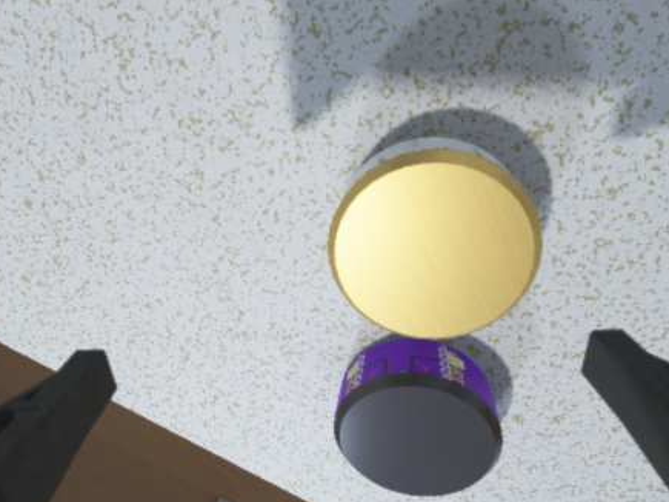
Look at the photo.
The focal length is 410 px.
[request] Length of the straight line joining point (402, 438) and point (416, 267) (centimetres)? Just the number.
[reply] 10
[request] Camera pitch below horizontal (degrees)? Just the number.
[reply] 63
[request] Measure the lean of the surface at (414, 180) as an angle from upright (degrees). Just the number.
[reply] 90
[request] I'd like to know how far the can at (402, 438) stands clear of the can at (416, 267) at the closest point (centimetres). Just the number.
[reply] 2
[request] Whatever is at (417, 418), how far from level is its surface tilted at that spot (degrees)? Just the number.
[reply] 0
